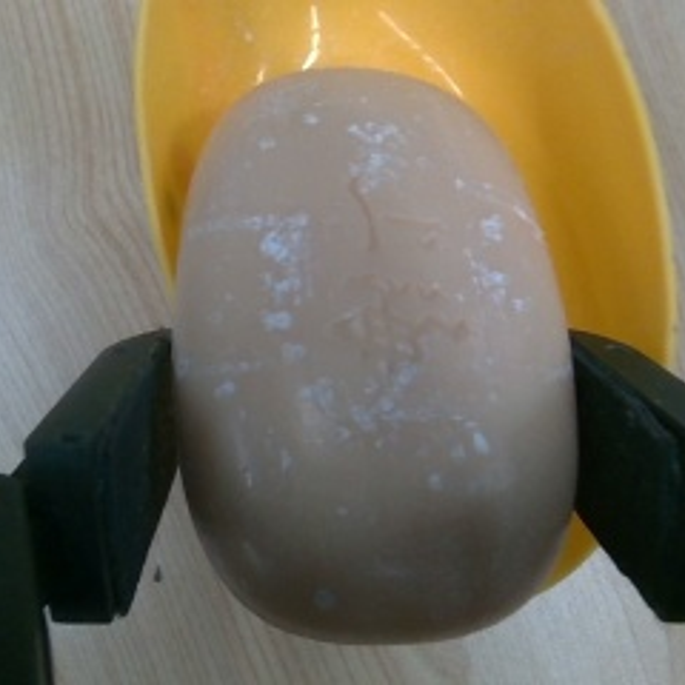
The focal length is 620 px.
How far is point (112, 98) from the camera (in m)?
0.150
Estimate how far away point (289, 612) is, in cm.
7.7
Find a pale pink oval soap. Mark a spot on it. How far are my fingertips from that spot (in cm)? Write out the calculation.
Where the fingertips would meet: at (361, 389), depth: about 11.2 cm
Pale pink oval soap: at (375, 386), depth: about 7.3 cm
Forward = object depth - fingertip depth = 7.3 - 11.2 = -3.9 cm
Right of the fingertips: about -0.2 cm
Down from the fingertips: about -0.3 cm
Straight-line distance = sqrt(forward^2 + right^2 + down^2) = sqrt((-3.9)^2 + (-0.2)^2 + (-0.3)^2) = 3.9 cm
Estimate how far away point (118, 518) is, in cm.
7.0
